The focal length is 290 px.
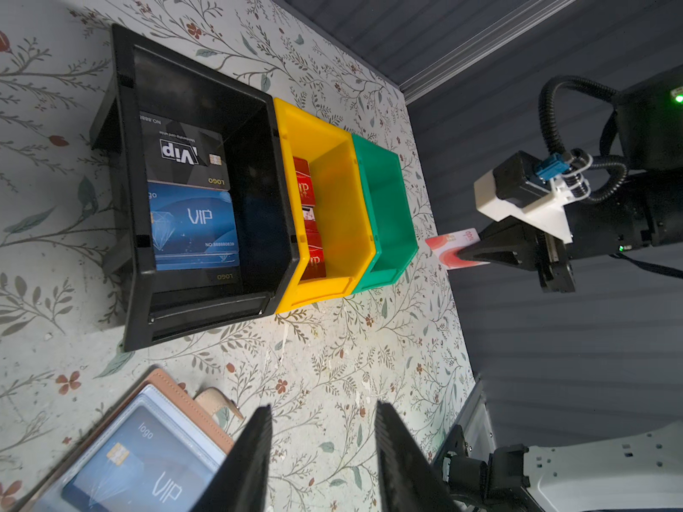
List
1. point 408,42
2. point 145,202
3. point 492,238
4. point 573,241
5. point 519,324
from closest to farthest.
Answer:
point 145,202
point 573,241
point 492,238
point 408,42
point 519,324

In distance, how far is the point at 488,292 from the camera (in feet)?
2.369

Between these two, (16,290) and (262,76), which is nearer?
(16,290)

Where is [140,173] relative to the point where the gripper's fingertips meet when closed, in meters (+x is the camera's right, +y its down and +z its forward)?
(-0.106, -0.094, 0.058)

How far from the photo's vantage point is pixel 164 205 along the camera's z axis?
0.701 ft

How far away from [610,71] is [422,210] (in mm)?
398

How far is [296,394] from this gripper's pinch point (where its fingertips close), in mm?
230

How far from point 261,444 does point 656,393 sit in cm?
81.9

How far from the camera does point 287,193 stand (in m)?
0.241

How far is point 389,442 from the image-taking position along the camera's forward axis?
0.077 meters

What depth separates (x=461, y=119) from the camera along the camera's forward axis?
0.713m

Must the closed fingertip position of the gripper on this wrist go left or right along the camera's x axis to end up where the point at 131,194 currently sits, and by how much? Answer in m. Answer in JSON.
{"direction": "left", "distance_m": 0.108}

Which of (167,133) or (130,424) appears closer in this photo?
(130,424)

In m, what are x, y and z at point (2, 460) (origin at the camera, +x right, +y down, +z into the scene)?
(-0.184, 0.104, 0.142)

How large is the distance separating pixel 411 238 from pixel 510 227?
147 mm

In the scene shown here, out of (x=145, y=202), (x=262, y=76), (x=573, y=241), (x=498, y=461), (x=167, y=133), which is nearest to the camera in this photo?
(x=145, y=202)

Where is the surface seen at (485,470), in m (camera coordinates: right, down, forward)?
(0.231, 0.324, 0.482)

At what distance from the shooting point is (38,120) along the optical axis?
179 millimetres

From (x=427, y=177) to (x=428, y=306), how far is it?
0.337 metres

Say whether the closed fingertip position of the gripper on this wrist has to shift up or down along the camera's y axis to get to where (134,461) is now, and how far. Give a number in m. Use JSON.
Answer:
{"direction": "down", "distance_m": 0.076}

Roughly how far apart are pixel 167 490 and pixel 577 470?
0.467 m

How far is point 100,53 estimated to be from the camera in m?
0.216

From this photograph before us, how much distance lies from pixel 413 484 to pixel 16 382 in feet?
0.725

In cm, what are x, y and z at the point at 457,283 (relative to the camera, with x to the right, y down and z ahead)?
(29.3, 6.5, 75.7)

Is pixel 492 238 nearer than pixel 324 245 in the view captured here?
Yes

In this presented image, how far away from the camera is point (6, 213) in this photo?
6.28 inches

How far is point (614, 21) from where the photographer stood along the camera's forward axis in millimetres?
558
